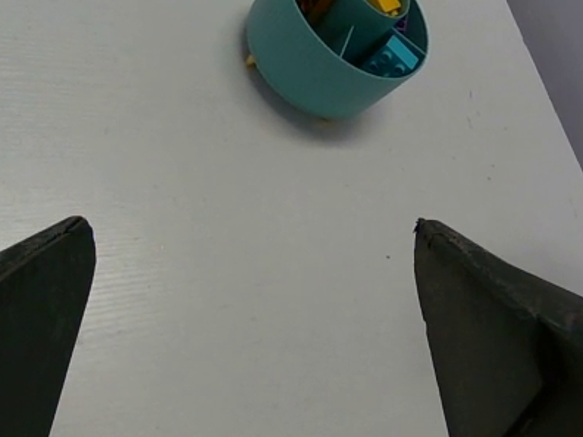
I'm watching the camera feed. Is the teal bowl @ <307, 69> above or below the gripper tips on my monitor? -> above
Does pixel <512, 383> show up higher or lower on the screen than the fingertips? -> lower
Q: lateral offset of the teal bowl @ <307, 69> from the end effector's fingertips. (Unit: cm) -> right by 3 cm
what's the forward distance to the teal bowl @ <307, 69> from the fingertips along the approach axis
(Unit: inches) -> 11 in
